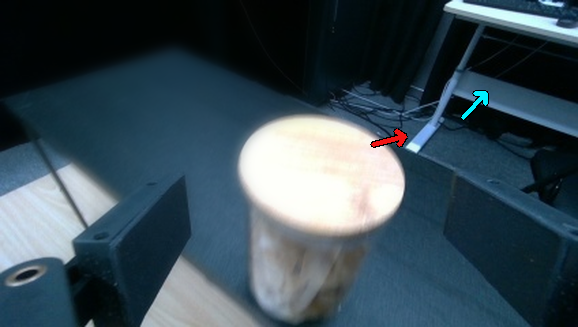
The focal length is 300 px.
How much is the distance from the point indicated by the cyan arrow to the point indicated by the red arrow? around 0.47 m
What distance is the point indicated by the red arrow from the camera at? around 1.76 m
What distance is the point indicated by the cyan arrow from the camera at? around 1.60 m
